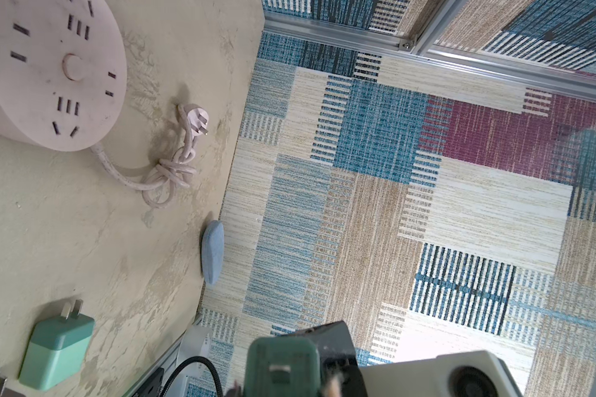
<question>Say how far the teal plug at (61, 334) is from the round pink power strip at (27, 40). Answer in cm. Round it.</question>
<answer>21</answer>
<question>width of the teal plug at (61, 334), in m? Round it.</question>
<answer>0.05</answer>
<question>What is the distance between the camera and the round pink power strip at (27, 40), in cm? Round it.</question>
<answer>14</answer>
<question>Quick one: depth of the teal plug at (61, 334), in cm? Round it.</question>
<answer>23</answer>
